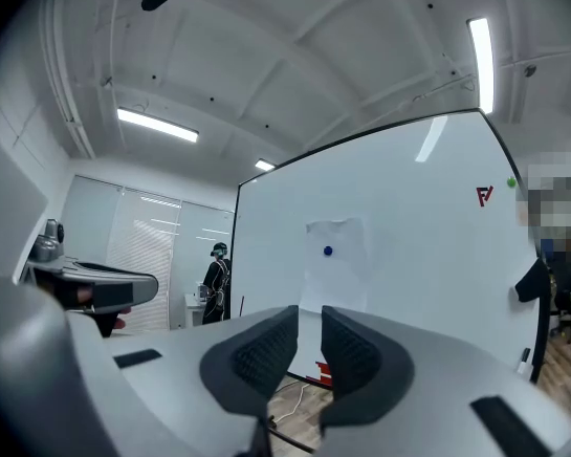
1. From the camera's point of view, is the surface at (453,211) or the surface at (381,152) farther away? Reply in plain English.
Of the surface at (381,152) and the surface at (453,211), the more distant from the viewpoint is the surface at (381,152).
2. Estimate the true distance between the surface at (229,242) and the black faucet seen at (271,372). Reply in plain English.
I can't answer that: there isn't a black faucet in the photo.
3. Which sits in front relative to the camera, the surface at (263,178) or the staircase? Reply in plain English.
I can't tell, because I don't see any staircase.
4. Point to the paper.
(335,264)
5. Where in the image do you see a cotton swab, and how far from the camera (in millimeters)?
I don't see the cotton swab anywhere in the frame.
